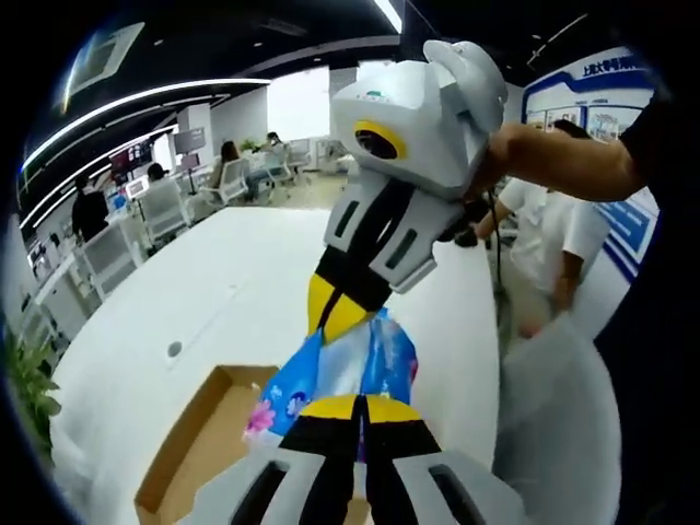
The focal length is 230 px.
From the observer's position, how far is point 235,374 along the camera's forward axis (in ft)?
0.92

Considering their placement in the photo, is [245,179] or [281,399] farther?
[245,179]

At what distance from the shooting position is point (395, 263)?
5.36 inches

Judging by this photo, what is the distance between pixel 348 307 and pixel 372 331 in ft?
0.07

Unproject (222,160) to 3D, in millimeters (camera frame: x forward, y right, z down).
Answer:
(1970, -1570, -1434)

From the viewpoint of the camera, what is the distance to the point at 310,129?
12.518ft

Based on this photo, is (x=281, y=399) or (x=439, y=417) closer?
(x=281, y=399)

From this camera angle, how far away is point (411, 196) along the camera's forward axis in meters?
0.14

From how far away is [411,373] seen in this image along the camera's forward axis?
0.14m

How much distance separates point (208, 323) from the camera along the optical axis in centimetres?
41.8

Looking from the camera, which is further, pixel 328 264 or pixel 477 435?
pixel 477 435

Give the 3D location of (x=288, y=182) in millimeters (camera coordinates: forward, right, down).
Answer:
(3953, -1415, -2018)

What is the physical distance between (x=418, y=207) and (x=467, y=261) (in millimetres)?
535

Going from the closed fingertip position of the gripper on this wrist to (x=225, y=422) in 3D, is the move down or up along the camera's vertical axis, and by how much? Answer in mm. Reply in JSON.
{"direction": "down", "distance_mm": 131}

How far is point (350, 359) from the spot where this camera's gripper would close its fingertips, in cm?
1.5

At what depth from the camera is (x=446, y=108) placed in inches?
2.73

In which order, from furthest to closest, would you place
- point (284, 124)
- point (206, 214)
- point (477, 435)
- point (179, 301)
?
point (284, 124) → point (206, 214) → point (179, 301) → point (477, 435)

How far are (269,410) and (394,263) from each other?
0.12m

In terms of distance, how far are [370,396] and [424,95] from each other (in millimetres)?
138

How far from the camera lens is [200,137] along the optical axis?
84.30 inches

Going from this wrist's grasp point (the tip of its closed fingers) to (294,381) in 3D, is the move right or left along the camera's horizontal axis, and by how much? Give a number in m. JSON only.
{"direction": "left", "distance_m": 0.039}

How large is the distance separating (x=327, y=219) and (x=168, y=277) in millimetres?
589

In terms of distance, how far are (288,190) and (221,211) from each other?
303.7 centimetres

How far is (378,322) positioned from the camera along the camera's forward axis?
148mm

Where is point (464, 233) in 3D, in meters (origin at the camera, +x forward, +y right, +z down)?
(0.663, 0.319, -0.169)

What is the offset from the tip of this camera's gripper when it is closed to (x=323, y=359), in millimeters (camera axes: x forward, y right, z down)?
(17, -22, -5)

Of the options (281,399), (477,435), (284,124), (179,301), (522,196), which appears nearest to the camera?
(281,399)
